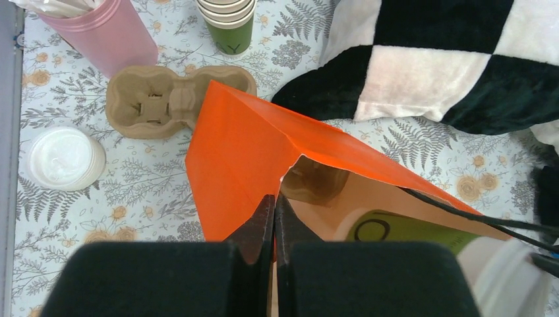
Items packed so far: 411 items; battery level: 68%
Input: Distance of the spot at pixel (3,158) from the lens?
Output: It's roughly 44.9 cm from the lens.
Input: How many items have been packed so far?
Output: 411 items
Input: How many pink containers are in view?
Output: There is one pink container.
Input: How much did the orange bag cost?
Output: I can't tell its price from the photo.
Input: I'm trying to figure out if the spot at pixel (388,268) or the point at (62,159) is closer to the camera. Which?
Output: The spot at pixel (388,268), I think.
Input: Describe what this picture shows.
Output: A dark gripper is over an open orange bag with items inside, on a floral-patterned surface with a brown molded tray, a pink container, a stack of green cups, a round white container and a black-and-white checkered cloth around it.
